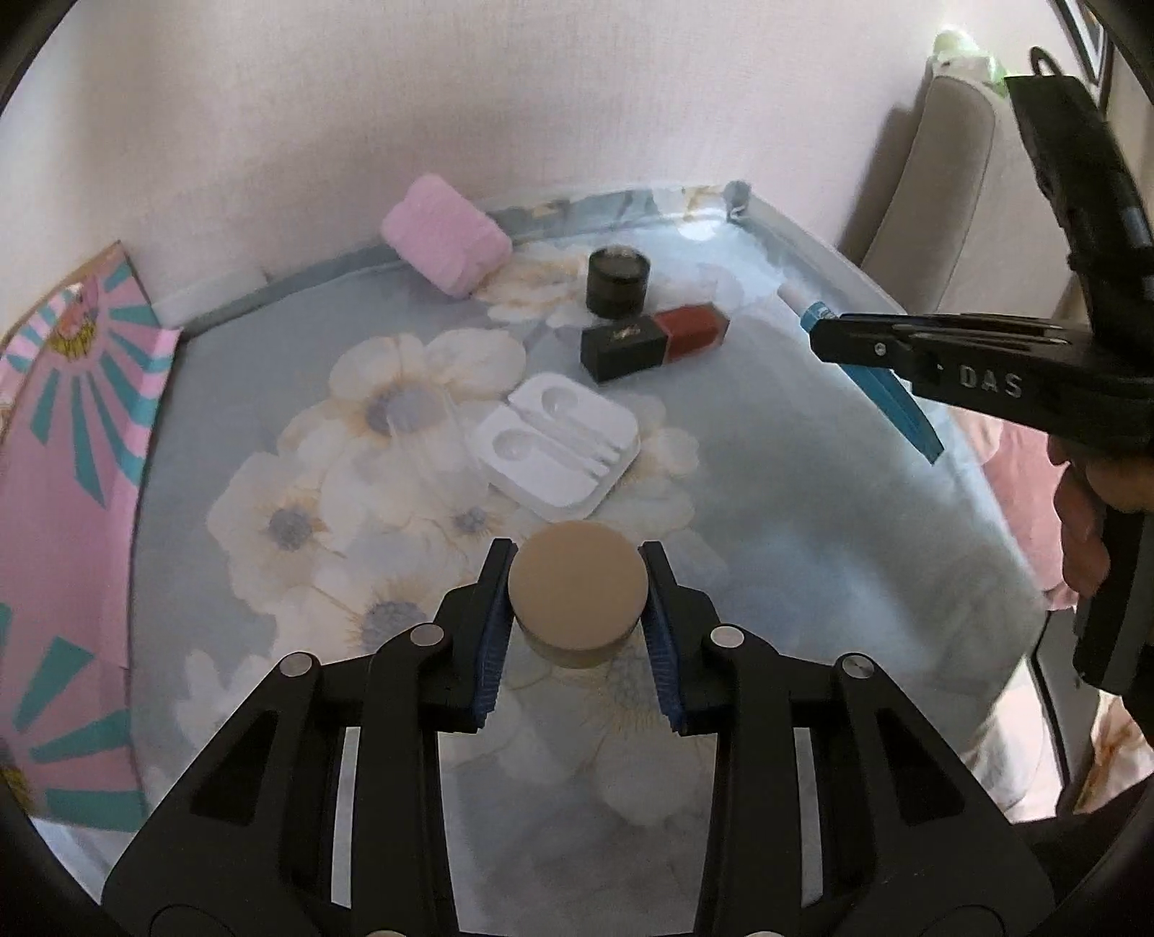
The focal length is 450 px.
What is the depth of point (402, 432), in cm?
20.1
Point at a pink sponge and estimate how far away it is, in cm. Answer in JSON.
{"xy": [444, 235], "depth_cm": 22.9}
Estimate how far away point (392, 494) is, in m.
0.181
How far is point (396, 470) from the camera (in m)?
0.189
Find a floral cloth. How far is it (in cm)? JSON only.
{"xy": [794, 505], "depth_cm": 18.9}
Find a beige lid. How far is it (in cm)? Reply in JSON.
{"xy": [578, 599], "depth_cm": 9.6}
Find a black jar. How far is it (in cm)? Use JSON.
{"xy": [617, 278], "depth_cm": 23.6}
